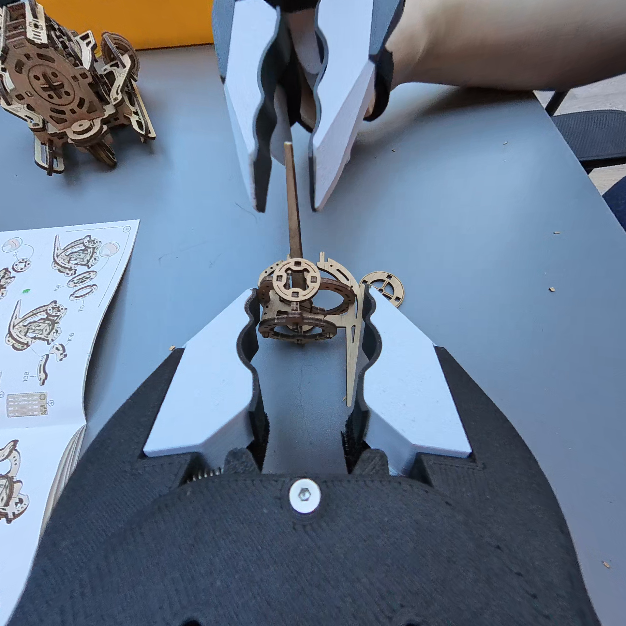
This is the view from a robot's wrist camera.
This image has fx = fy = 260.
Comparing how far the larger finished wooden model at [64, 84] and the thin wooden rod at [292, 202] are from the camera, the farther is the larger finished wooden model.
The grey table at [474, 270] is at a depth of 17.5 centimetres.
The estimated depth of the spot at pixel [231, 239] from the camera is 19.8 centimetres.
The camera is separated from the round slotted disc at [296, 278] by 12.5 centimetres.
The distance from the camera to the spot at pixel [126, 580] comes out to 4.1 centimetres.
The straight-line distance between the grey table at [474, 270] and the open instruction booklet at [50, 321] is 27.8 centimetres.
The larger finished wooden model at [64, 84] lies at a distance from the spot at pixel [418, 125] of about 28.1 centimetres.
